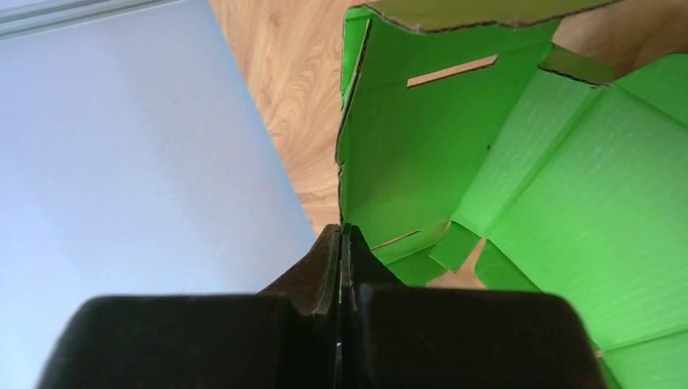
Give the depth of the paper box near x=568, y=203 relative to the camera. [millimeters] 157mm
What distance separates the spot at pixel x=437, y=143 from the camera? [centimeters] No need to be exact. 15cm
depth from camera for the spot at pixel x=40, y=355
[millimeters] 585mm
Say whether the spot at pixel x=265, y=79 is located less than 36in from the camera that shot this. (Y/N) Y
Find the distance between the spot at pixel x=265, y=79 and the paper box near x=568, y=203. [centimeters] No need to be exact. 46cm
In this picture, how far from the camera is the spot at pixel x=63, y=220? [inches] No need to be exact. 24in
